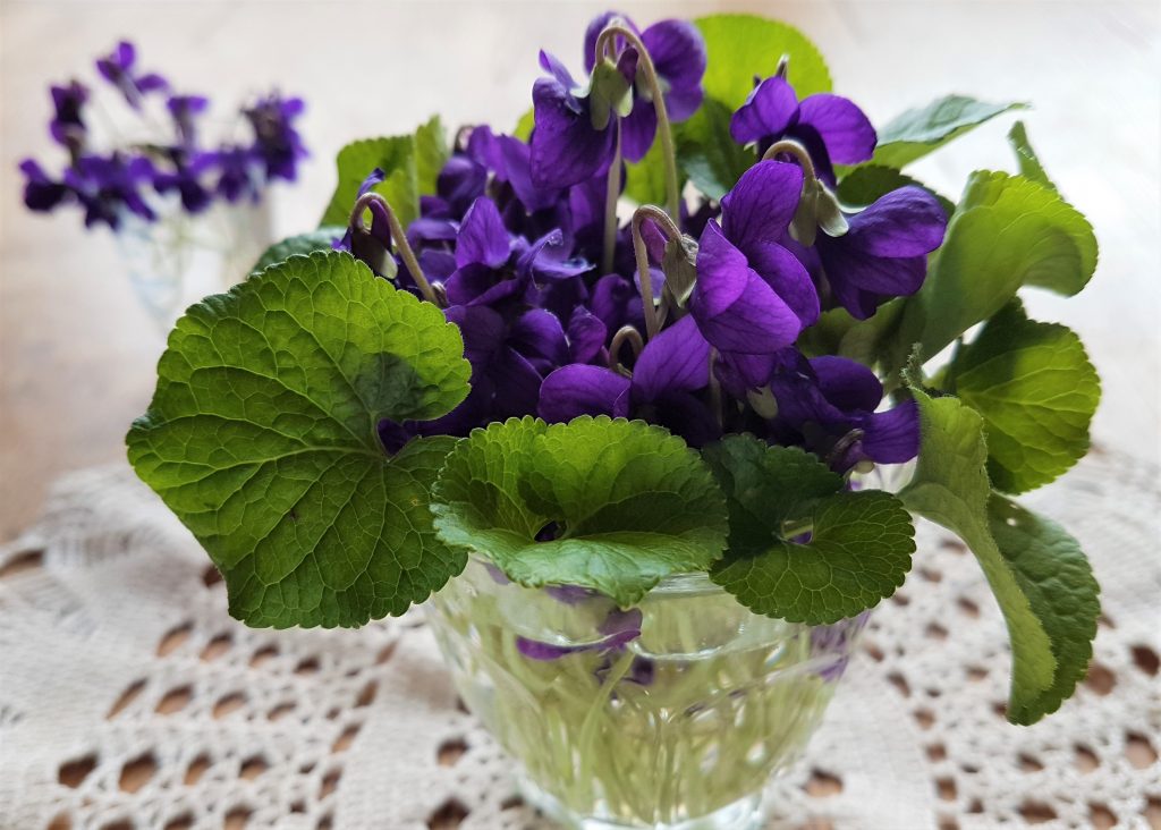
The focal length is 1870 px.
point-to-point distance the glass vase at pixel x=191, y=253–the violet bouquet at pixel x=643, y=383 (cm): 26
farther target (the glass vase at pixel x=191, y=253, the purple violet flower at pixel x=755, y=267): glass vase
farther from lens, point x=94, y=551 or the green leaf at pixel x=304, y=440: point x=94, y=551
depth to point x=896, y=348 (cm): 26
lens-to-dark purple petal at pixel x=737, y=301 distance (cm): 23
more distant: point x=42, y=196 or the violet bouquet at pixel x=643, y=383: point x=42, y=196
